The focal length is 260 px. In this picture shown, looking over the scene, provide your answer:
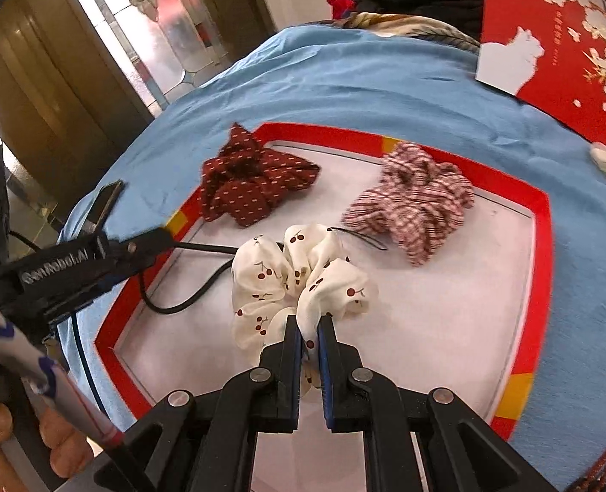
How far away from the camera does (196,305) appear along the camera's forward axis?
0.581 ft

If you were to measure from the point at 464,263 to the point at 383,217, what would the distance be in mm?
62

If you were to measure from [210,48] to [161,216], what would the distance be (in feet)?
2.669

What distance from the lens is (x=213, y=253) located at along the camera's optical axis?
20.0 cm

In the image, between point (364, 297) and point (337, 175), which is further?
point (337, 175)

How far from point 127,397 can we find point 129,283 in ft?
0.295

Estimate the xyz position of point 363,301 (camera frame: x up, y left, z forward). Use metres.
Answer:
(-0.024, -0.027, 0.112)

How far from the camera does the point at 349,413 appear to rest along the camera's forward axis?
0.202ft

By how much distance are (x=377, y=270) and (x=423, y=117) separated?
18.6 centimetres

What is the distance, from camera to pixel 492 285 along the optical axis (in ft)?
0.433

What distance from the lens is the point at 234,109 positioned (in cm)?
34.2

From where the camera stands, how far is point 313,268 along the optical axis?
0.440ft

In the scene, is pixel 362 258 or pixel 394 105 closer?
pixel 362 258

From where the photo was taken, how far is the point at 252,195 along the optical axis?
0.189 meters

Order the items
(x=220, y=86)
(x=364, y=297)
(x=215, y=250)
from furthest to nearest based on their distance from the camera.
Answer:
(x=220, y=86), (x=215, y=250), (x=364, y=297)

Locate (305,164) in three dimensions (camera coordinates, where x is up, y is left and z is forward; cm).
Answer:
(6.2, -0.2, 19.3)

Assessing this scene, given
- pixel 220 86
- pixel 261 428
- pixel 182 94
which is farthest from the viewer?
pixel 182 94

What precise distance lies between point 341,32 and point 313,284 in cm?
52.4

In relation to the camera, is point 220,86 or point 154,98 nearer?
point 220,86

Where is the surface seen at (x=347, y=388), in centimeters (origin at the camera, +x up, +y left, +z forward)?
(-4.4, -1.4, 7.1)

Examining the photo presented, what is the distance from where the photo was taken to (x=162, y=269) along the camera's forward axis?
20.2 cm

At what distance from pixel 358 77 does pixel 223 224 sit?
0.288 metres

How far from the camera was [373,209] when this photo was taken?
0.146 meters
